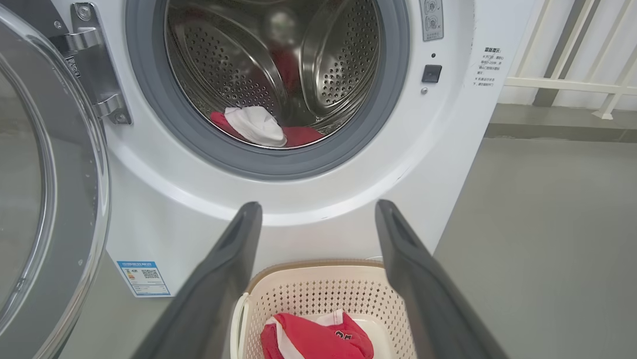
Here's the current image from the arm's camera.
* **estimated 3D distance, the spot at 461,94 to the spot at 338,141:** 6.8 inches
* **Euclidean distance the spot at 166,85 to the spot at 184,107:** 1.7 inches
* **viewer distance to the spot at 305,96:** 26.0 inches
